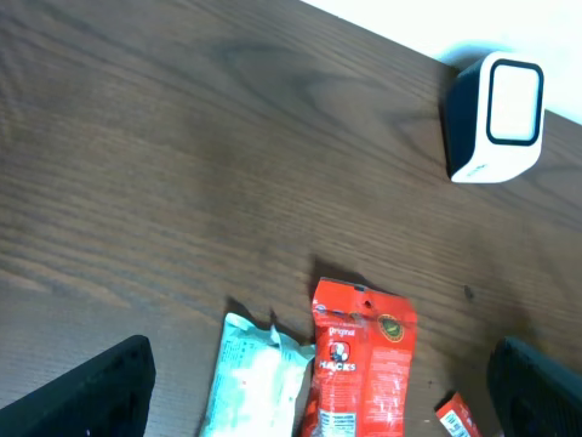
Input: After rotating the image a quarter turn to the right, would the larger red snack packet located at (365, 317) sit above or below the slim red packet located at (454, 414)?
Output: above
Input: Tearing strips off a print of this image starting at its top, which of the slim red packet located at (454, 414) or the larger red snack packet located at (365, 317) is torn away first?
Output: the larger red snack packet
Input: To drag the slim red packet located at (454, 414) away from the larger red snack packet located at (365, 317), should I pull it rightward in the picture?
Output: yes
